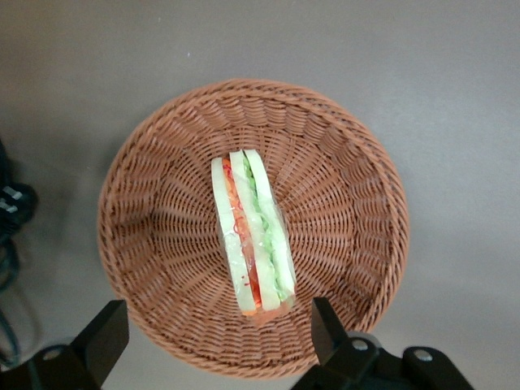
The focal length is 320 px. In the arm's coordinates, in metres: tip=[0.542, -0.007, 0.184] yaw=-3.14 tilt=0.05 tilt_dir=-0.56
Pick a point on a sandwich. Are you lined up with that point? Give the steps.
Sandwich: pixel (253, 236)
Going straight down, the gripper lands at: (250, 254)
Error right in the picture: about 0.002 m
Error up in the picture: about 0.012 m
Picture right, in the arm's axes = (cos(yaw), sin(yaw)) = (cos(-3.14), sin(-3.14)) = (-1.000, -0.002)
Picture up, in the arm's axes = (-sin(yaw), cos(yaw)) = (0.002, -1.000)
Move = error right * picture right + error up * picture up = 0.002 * (-1.000, -0.002) + 0.012 * (0.002, -1.000) = (-0.002, -0.012) m
Target = tip + move = (0.542, -0.007) + (-0.002, -0.012) = (0.540, -0.019) m
Distance to move = sqrt((-0.002)^2 + (-0.012)^2) = 0.012 m
Lined up (within 0.02 m)? 0.012 < 0.02, so yes
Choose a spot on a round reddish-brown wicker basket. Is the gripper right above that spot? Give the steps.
Round reddish-brown wicker basket: pixel (155, 228)
Going straight down, the gripper lands at: (250, 254)
Error right in the picture: about -0.111 m
Error up in the picture: about -0.003 m
Picture right, in the arm's axes = (cos(yaw), sin(yaw)) = (cos(-3.14), sin(-3.14)) = (-1.000, -0.002)
Picture up, in the arm's axes = (-sin(yaw), cos(yaw)) = (0.002, -1.000)
Move = error right * picture right + error up * picture up = -0.111 * (-1.000, -0.002) + (-0.003) * (0.002, -1.000) = (0.111, 0.003) m
Target = tip + move = (0.542, -0.007) + (0.111, 0.003) = (0.653, -0.004) m
Distance to move = sqrt(0.111^2 + 0.003^2) = 0.111 m
Lined up (within 0.02 m)? 0.111 >= 0.02, so no
